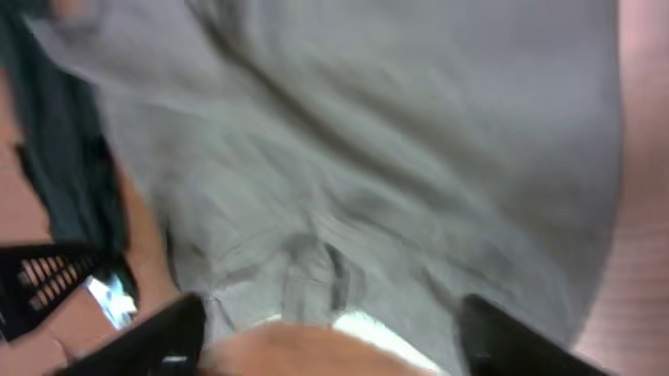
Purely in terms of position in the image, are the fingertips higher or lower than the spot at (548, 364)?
higher

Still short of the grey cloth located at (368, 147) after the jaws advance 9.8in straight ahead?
nope

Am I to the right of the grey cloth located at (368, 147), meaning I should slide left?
nope

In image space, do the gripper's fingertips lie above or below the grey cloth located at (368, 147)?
below

